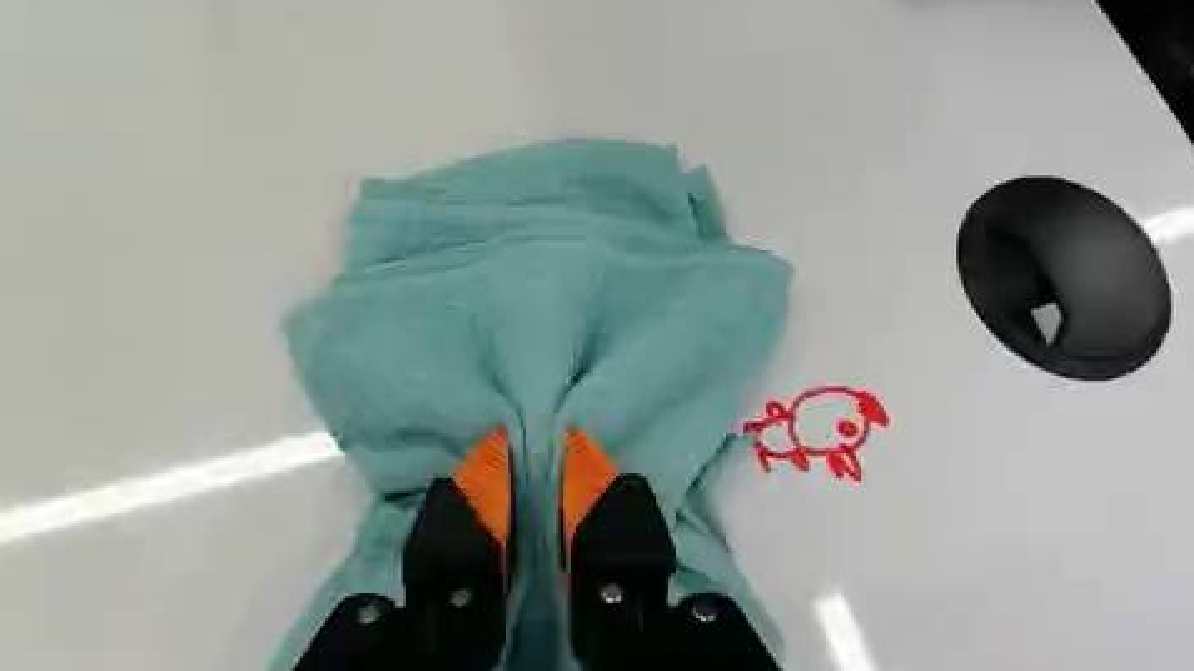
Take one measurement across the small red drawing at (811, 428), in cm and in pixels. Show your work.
Actual size: about 4.4 cm
Opposite edges: (750, 421), (867, 436)
Apparent size = sqrt((867 - 750)^2 + (436 - 421)^2) = 118 px
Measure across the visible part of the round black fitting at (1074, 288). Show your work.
Actual size: about 9.1 cm
Opposite edges: (981, 195), (1147, 361)
Apparent size = sqrt((1147 - 981)^2 + (361 - 195)^2) = 235 px
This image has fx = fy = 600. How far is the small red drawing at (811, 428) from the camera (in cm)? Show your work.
Depth = focal length * actual size / apparent size = 600 * 4.4 / 118 = 22.4 cm
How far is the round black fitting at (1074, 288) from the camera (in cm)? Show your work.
Depth = focal length * actual size / apparent size = 600 * 9.1 / 235 = 23.2 cm
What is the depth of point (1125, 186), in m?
0.255
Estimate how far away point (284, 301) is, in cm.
23.3
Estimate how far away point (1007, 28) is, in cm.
27.9
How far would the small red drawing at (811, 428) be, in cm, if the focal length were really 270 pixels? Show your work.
Depth = focal length * actual size / apparent size = 270 * 4.4 / 118 = 10.1 cm
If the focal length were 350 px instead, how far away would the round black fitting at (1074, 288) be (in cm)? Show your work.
Depth = focal length * actual size / apparent size = 350 * 9.1 / 235 = 13.6 cm
